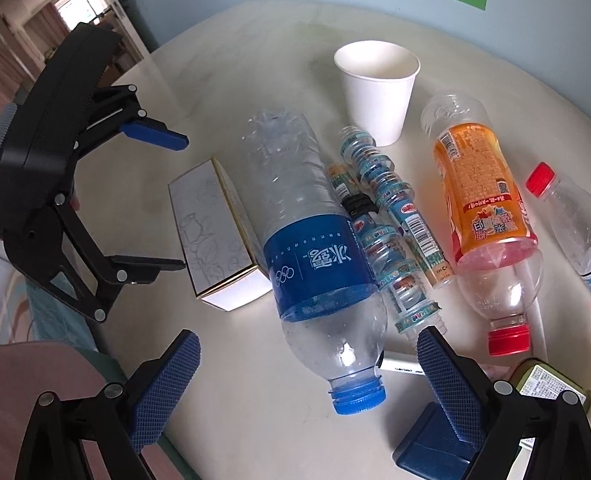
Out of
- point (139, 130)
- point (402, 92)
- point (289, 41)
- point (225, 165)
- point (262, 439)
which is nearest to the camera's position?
point (139, 130)

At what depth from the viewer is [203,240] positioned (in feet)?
0.68

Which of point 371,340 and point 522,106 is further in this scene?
point 522,106

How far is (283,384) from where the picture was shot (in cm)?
23.0

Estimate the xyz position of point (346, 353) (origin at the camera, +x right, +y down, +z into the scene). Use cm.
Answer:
(3.0, 6.8, 15.6)

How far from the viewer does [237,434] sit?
0.700ft

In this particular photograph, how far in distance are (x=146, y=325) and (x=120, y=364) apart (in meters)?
0.07

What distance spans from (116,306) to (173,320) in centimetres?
10.1

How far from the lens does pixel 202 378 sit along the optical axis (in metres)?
0.24

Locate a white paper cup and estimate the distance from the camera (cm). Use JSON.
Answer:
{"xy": [375, 91], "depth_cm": 23.9}

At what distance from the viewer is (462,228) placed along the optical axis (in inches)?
7.69

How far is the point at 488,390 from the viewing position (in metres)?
0.06

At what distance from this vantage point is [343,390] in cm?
15.5

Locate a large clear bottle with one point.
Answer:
(314,251)

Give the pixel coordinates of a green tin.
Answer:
(548, 381)

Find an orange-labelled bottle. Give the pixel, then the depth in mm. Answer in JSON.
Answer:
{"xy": [481, 201], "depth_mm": 189}

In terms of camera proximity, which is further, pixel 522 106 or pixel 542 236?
pixel 522 106

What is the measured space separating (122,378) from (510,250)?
40.3 centimetres

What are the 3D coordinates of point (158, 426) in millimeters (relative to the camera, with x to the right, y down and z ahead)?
(-46, 60, 68)

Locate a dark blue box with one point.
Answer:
[431,449]

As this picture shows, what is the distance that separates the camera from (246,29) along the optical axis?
62.1cm

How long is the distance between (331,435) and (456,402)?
0.584ft
